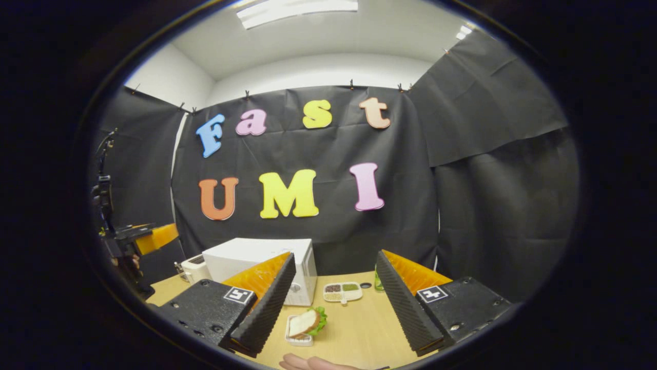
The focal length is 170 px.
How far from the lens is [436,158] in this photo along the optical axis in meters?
0.814

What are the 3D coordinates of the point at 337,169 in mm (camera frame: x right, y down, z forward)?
(44, -128, 942)

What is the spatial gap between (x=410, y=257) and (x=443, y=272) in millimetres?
268

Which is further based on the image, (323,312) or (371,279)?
(371,279)

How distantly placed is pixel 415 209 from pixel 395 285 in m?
0.894

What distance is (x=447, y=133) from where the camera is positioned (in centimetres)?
69.4

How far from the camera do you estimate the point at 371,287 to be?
1.937ft

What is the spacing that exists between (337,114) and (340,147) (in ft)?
0.927

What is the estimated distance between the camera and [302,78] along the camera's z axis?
3.674 feet

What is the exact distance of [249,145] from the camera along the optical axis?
3.132 feet

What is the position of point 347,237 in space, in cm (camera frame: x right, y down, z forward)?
(9.4, 30.7, 88.2)

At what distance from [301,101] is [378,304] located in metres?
1.374

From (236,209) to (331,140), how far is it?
762 millimetres

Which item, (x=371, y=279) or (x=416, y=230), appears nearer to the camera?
(x=371, y=279)

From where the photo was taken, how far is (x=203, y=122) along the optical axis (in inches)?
37.37

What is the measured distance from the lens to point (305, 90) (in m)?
1.019

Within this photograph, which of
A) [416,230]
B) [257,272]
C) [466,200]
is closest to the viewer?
[257,272]

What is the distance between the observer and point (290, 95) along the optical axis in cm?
101.2

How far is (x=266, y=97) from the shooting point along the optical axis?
0.999 m

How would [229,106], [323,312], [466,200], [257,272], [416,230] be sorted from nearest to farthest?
[257,272], [323,312], [466,200], [416,230], [229,106]

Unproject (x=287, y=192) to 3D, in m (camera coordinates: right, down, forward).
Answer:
(-0.251, 0.027, 0.931)

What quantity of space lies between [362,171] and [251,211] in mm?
708

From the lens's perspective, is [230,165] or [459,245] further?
[230,165]
